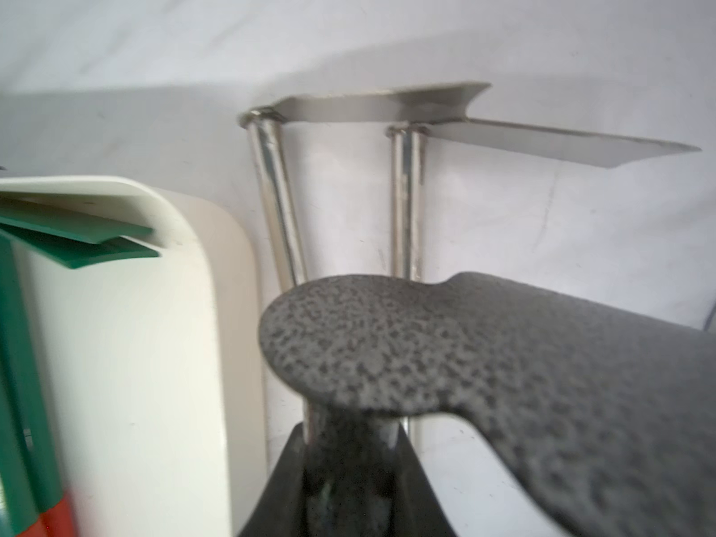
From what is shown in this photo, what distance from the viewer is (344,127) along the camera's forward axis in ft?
0.658

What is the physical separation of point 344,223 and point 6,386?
280 mm

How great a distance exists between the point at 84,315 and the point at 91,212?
80mm

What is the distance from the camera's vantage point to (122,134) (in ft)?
0.701

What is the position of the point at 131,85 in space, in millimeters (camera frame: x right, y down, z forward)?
(-161, -121, 209)

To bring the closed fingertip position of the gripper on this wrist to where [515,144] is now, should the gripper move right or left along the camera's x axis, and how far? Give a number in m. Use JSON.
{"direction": "right", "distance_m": 0.099}

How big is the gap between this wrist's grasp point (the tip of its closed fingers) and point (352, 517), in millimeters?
31

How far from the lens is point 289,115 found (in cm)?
19.0

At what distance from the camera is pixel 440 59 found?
192 mm

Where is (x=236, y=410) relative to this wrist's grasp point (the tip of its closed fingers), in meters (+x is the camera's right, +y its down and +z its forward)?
(-0.066, 0.023, 0.071)

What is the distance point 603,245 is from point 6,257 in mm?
420

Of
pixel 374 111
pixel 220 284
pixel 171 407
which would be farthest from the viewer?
pixel 171 407

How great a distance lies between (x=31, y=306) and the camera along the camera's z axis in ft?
0.769

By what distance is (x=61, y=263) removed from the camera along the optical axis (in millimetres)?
167

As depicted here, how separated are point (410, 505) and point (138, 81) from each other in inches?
10.94

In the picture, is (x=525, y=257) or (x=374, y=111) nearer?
(x=374, y=111)

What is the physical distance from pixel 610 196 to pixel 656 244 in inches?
1.63

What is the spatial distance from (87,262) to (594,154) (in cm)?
31.0

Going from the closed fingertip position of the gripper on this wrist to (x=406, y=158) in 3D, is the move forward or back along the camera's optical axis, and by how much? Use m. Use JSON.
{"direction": "forward", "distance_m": 0.081}

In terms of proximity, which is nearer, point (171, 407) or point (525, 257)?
point (525, 257)

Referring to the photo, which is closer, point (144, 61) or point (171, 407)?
point (144, 61)

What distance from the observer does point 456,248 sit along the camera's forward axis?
8.13 inches

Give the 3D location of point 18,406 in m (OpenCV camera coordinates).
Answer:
(-0.262, 0.099, 0.223)

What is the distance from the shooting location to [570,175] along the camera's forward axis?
19.5 centimetres

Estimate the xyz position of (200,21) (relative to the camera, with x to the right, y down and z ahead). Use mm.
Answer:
(-106, -155, 199)

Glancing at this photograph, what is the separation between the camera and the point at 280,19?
0.641ft

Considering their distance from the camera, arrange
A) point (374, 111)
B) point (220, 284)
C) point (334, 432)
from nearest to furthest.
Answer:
point (334, 432), point (220, 284), point (374, 111)
